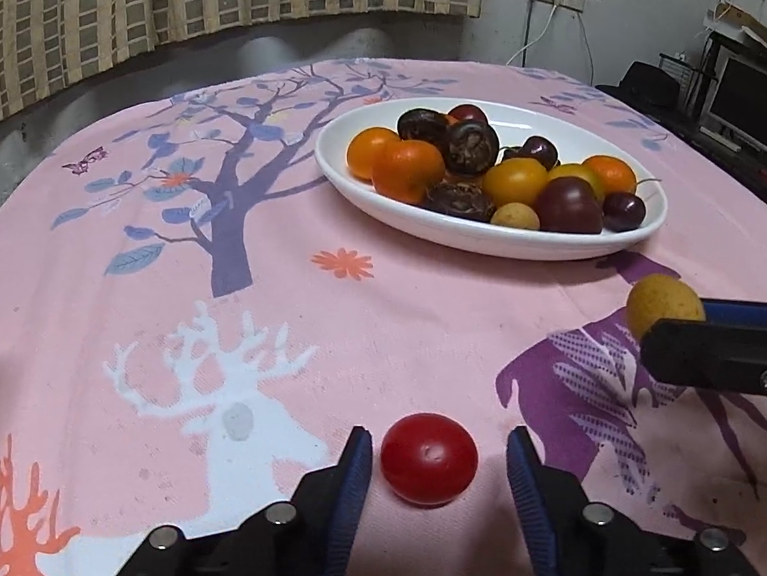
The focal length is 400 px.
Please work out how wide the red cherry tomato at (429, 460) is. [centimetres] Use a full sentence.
The width across the red cherry tomato at (429, 460) works out to 3.1 centimetres.

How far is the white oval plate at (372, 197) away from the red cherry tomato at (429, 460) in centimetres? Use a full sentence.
The estimated distance from the red cherry tomato at (429, 460) to the white oval plate at (372, 197) is 13.2 centimetres.

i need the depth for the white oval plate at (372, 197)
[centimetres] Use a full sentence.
Seen from the camera, the white oval plate at (372, 197) lies at a depth of 18.9 centimetres.

